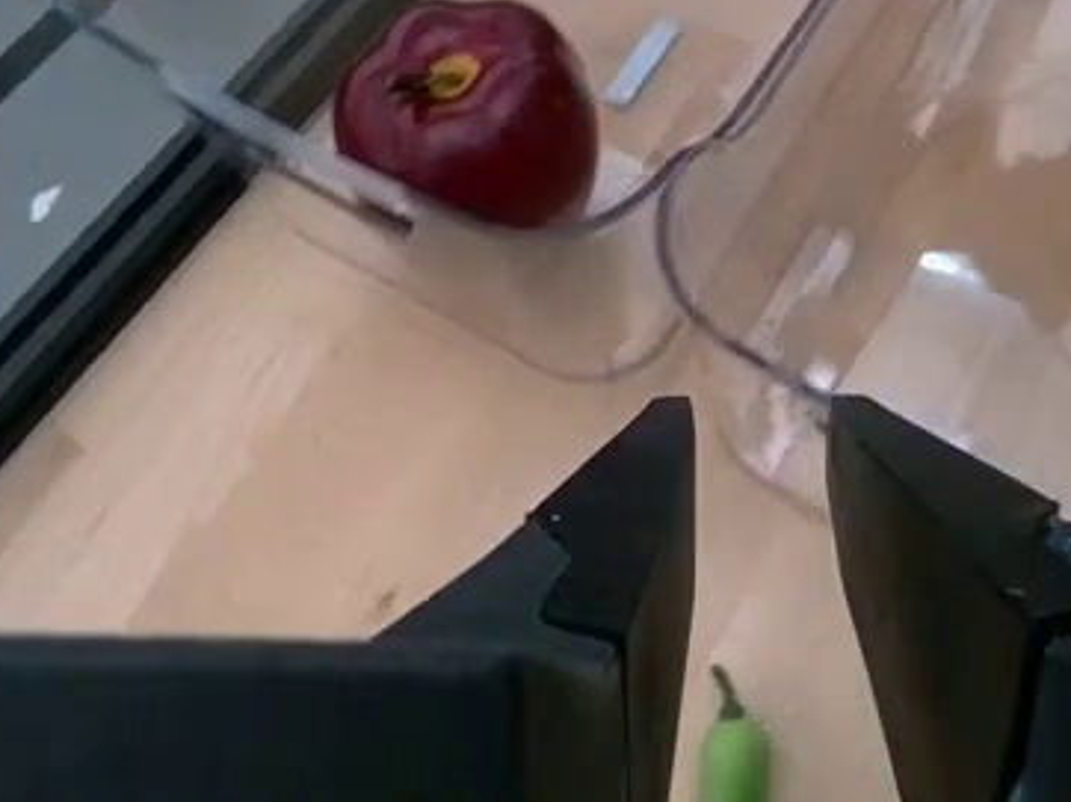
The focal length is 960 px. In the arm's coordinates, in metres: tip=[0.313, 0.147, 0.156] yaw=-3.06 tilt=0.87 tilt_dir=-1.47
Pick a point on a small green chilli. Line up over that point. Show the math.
Small green chilli: pixel (732, 759)
Where the gripper would land: (730, 676)
Offset right in the picture ~ 0.000 m
Offset up in the picture ~ -0.020 m
Picture right, in the arm's axes = (cos(yaw), sin(yaw)) = (cos(-3.06), sin(-3.06)) = (-0.997, -0.082)
Picture up, in the arm's axes = (-sin(yaw), cos(yaw)) = (0.082, -0.997)
Move = offset right * picture right + offset up * picture up = 0.000 * (-0.997, -0.082) + (-0.020) * (0.082, -0.997) = (-0.002, 0.020) m
Target = tip + move = (0.313, 0.147) + (-0.002, 0.020) = (0.311, 0.167) m
Distance to move = sqrt((-0.002)**2 + 0.020**2) = 0.02010 m
Lined up before the move (within 0.02 m)? 0.02010 >= 0.02, so no
